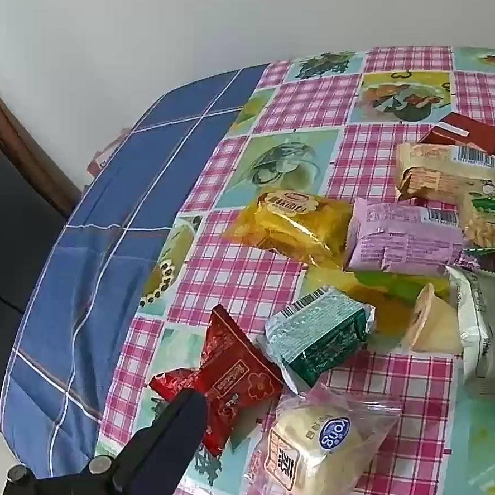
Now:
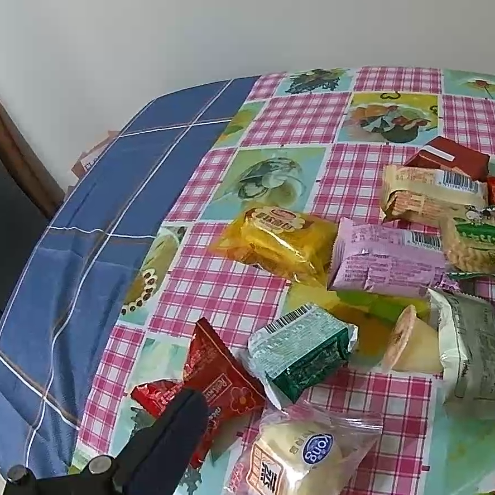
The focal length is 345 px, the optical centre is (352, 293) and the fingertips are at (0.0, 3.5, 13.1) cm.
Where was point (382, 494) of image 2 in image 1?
[403, 479]
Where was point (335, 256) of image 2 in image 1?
[350, 237]
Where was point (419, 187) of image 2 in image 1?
[434, 163]
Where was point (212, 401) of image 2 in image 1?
[229, 388]
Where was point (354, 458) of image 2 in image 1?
[373, 442]
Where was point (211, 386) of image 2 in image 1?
[229, 373]
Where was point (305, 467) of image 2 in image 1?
[322, 452]
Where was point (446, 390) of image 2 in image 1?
[467, 370]
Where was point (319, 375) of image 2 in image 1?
[337, 358]
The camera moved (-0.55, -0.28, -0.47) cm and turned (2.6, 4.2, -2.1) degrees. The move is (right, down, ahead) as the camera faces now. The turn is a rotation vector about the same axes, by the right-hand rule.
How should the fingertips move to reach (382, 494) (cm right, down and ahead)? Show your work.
Match in image 1: (403, 479)
Lens distortion: too large to triangulate
Depth by eye ≈ 18.6 cm
Right of the camera ≈ 1.8 cm
Down from the camera ≈ 12.5 cm
From the fingertips = (right, down, depth) − fingertips = (1.8, 12.5, 18.6) − (0.0, 3.5, 13.1) = (1.8, 9.0, 5.5) cm
Would closing now pinch that exact spot? no
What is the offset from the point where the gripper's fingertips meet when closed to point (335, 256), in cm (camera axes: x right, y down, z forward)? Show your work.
Match in image 1: (350, 237)
Lens distortion: small
With the camera's turn undone = (350, 237) rotated by (-2.6, -4.2, 2.1) degrees = (327, 252)
Disparity in x = 327 − 335 = -8 px, too small to triangulate
Depth by eye ≈ 24.2 cm
Right of the camera = (x − centre x) × depth ÷ focal length = (335 − 352) × 24.2 ÷ 345 = -1.2 cm
Down from the camera = (y − centre y) × depth ÷ focal length = (256 − 293) × 24.2 ÷ 345 = -2.6 cm
From the fingertips = (right, down, depth) − fingertips = (-1.2, -2.6, 24.2) − (0.0, 3.5, 13.1) = (-1.2, -6.1, 11.1) cm
Would closing now pinch that exact spot? no
